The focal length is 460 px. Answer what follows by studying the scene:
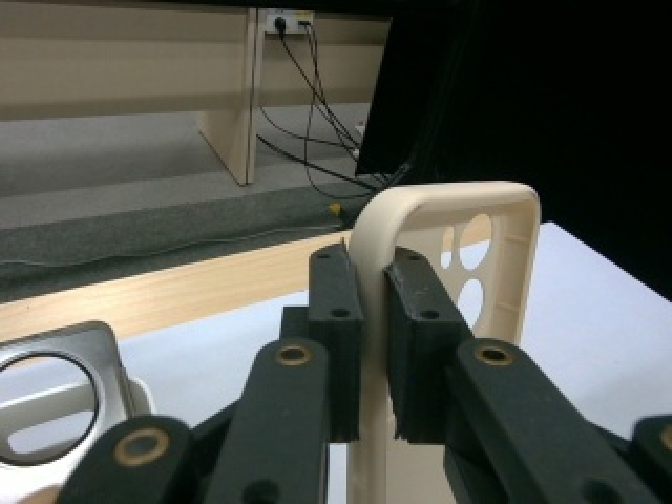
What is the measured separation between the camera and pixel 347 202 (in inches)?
73.46

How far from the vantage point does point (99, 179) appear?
173.6cm

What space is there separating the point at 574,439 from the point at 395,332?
3.9 cm

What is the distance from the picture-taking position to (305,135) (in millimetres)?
2306

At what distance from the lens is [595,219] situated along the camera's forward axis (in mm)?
1131

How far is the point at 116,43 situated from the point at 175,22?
0.617 feet

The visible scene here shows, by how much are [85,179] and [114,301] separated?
1.536m

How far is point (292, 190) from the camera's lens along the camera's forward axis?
74.31 inches

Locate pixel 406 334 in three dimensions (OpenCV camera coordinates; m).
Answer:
(0.012, 0.014, 0.080)

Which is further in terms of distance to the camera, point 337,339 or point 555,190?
point 555,190

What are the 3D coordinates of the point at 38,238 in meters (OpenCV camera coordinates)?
(-0.952, -0.044, 1.431)

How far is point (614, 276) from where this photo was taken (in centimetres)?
55.9

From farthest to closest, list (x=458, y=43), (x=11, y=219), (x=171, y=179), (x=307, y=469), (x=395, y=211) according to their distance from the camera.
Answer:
(x=171, y=179), (x=11, y=219), (x=458, y=43), (x=395, y=211), (x=307, y=469)

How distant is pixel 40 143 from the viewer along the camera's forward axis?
1.882 metres

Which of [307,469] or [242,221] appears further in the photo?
[242,221]

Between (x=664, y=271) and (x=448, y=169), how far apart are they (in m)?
0.709

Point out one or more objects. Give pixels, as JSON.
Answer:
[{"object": "silver-grey phone case", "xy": [24, 395]}]

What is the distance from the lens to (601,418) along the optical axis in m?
0.387
